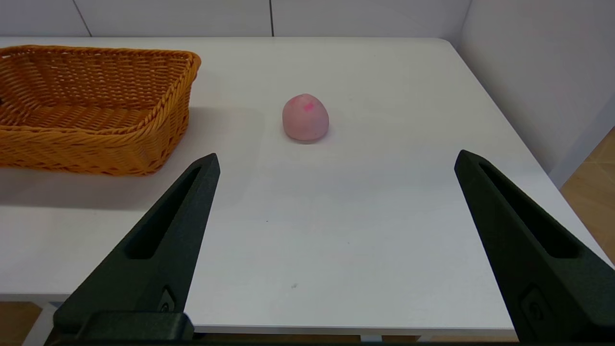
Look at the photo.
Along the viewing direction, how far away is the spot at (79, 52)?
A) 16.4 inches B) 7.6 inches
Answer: A
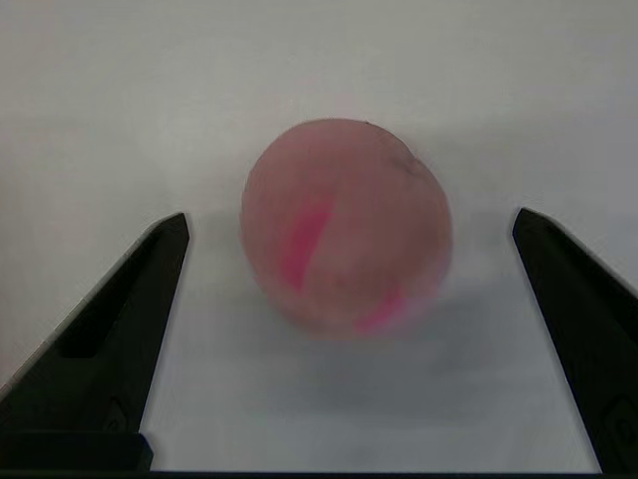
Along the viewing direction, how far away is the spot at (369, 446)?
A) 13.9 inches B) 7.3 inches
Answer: B
